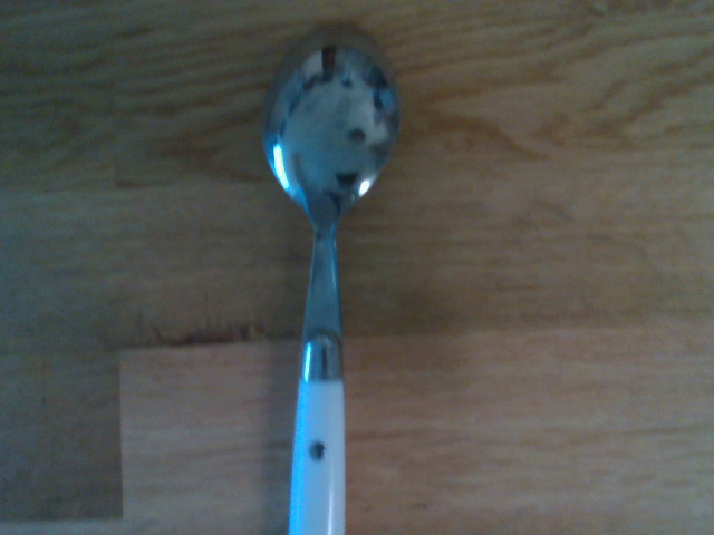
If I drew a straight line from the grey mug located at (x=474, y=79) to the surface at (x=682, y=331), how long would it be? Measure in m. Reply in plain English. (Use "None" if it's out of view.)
None
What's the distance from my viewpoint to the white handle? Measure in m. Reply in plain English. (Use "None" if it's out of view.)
About 0.184 m.
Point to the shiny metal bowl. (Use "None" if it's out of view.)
(x=331, y=122)
